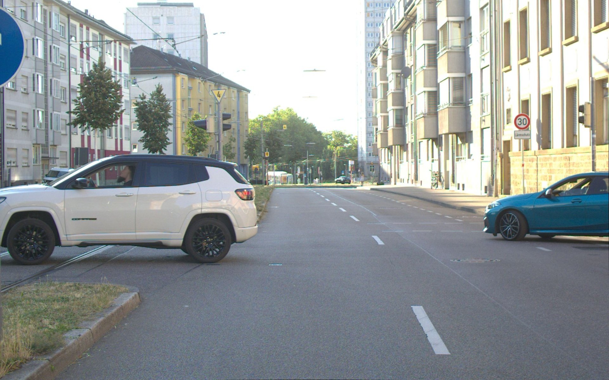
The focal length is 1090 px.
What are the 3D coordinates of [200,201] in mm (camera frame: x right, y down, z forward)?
(-1546, 233, 16500)

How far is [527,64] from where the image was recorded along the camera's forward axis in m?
41.7

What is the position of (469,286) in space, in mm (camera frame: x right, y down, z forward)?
(2115, 1263, 13762)

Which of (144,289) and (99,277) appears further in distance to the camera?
(99,277)

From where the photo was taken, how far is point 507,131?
4549cm

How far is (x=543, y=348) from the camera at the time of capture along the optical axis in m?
9.24

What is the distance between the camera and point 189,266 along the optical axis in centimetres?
1631

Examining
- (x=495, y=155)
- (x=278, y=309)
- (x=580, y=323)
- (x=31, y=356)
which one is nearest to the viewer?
(x=31, y=356)

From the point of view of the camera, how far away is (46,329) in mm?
9280

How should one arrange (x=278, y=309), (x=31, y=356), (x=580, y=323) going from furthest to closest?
(x=278, y=309), (x=580, y=323), (x=31, y=356)

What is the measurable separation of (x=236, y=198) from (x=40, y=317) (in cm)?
717

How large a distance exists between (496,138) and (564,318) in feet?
125

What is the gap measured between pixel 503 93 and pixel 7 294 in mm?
36063

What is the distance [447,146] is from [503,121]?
53.7 ft

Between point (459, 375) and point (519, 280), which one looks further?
point (519, 280)

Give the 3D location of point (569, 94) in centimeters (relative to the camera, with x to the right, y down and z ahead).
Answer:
(873, -299, 3549)

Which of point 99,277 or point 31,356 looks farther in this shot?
point 99,277

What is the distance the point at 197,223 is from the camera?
16.5 m

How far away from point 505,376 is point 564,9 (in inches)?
1176

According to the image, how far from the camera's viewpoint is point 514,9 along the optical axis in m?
44.4

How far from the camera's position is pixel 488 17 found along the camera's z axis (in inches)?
1947

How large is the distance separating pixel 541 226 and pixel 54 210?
1015cm

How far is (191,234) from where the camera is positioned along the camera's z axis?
1649cm
